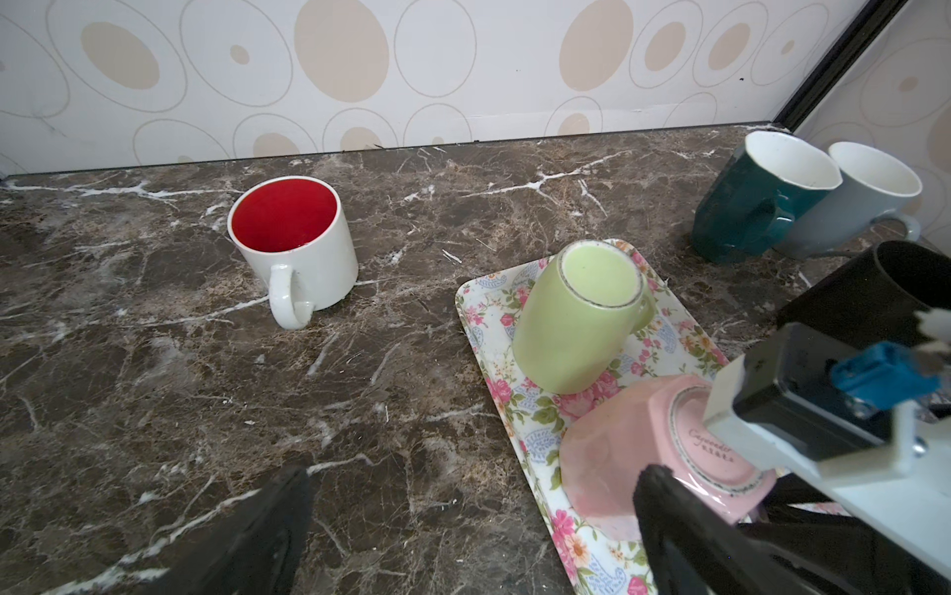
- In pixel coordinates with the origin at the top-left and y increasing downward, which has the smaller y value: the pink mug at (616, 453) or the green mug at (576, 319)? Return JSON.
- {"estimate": "the green mug"}
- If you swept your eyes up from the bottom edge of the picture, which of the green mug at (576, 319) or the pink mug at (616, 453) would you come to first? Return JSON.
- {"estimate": "the pink mug"}
